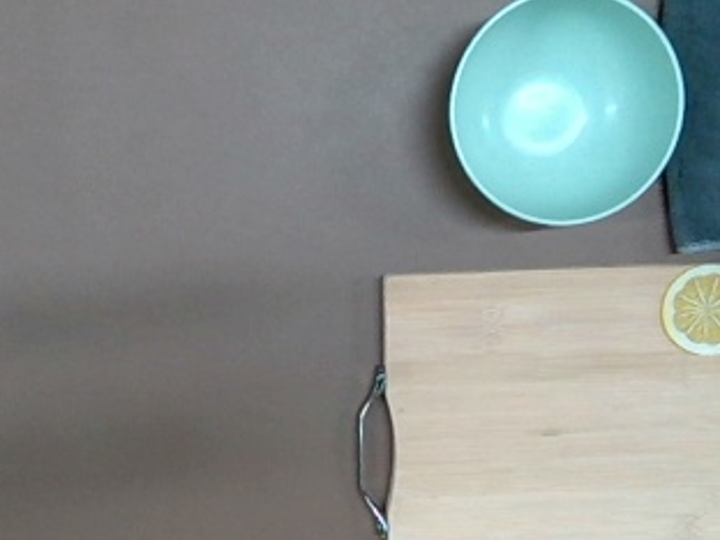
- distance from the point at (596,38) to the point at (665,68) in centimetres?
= 4.3
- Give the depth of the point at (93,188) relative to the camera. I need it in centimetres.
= 56.0
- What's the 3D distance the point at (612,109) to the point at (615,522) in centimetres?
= 26.8
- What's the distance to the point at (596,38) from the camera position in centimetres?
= 55.2
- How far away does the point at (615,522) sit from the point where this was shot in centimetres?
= 60.4
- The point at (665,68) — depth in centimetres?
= 54.3
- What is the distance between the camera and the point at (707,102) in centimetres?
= 58.4
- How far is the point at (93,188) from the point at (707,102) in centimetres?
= 38.8
